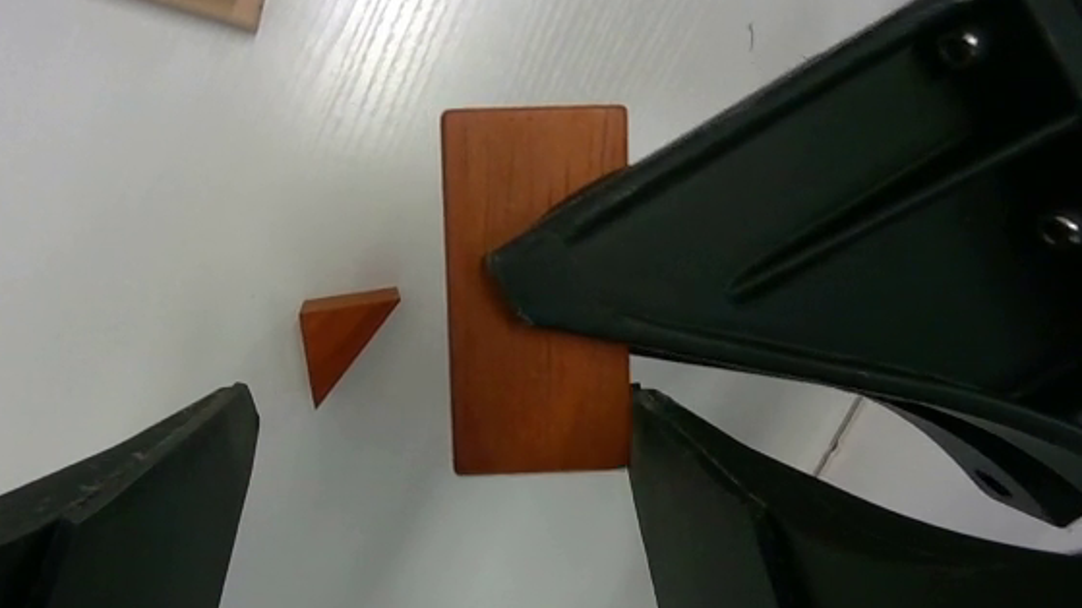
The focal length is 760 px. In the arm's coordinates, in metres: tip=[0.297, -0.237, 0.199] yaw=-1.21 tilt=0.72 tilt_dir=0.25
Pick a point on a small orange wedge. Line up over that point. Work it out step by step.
Small orange wedge: at (343, 335)
Spot straight below the gripper: (435, 405)
Error right in the image ≈ -0.028 m
Error up in the image ≈ -0.017 m (as if seen from straight overhead; perspective puts the point's pixel above the landing spot)
Image right, in the arm's axes = (cos(yaw), sin(yaw)) = (cos(-1.21), sin(-1.21)) = (0.353, -0.936)
Image up, in the arm's axes = (-sin(yaw), cos(yaw)) = (0.936, 0.353)
Move = error right · image right + error up · image up = -0.028 · (0.353, -0.936) + (-0.017) · (0.936, 0.353) = (-0.026, 0.020) m
New position = tip + move = (0.297, -0.237) + (-0.026, 0.020) = (0.271, -0.217) m
Distance to move = √((-0.026)² + 0.020²) = 0.033 m
Already lined up (within 0.02 m)? 0.033 ≥ 0.02, so no
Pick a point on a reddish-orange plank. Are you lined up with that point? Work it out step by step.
Reddish-orange plank: at (525, 184)
Spot straight below the gripper: (435, 405)
Error right in the image ≈ 0.014 m
Error up in the image ≈ 0.042 m
Image right, in the arm's axes = (cos(yaw), sin(yaw)) = (cos(-1.21), sin(-1.21)) = (0.353, -0.936)
Image up, in the arm's axes = (-sin(yaw), cos(yaw)) = (0.936, 0.353)
Move = error right · image right + error up · image up = 0.014 · (0.353, -0.936) + 0.042 · (0.936, 0.353) = (0.044, 0.002) m
New position = tip + move = (0.297, -0.237) + (0.044, 0.002) = (0.341, -0.235) m
Distance to move = √(0.044² + 0.002²) = 0.044 m
Lined up (within 0.02 m)? 0.044 ≥ 0.02, so no
